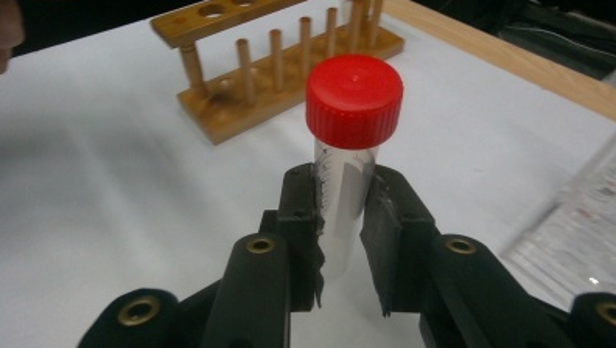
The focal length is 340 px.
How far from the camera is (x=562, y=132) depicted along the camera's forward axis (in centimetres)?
29.8

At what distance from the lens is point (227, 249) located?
22.6 centimetres

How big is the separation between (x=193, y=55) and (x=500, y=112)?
0.912ft

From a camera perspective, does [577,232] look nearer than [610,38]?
Yes

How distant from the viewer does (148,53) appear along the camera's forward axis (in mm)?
380

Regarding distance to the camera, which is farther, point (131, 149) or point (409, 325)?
point (131, 149)

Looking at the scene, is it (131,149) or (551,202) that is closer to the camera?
(551,202)

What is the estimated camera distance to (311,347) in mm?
187

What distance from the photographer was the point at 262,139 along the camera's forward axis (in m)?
0.293

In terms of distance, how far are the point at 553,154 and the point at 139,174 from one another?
340 mm

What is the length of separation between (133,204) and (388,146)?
0.206m

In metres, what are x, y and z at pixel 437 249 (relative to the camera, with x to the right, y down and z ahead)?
(0.027, 0.015, 0.069)

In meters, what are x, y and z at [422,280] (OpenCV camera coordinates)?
(0.026, 0.024, 0.076)

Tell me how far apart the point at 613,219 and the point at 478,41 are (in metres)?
0.346

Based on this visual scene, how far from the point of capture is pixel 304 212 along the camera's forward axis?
75 mm

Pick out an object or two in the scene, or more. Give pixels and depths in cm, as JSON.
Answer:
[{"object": "red cap", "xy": [353, 98], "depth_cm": 5.9}]

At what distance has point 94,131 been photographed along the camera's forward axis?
298 millimetres

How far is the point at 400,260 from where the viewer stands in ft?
0.245
